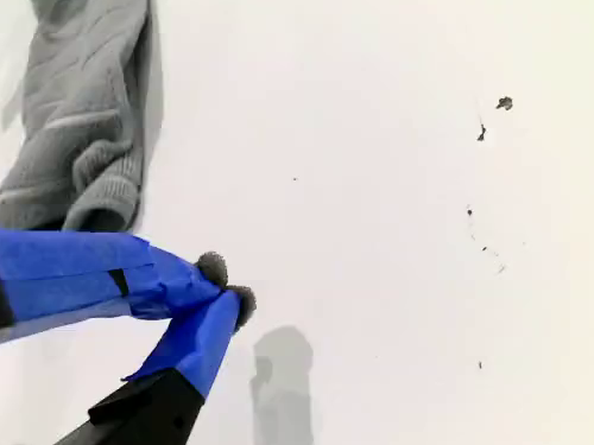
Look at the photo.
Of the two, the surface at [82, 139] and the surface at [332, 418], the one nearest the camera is the surface at [332, 418].
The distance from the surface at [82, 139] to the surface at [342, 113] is 122 mm.
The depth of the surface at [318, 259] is 146 mm.
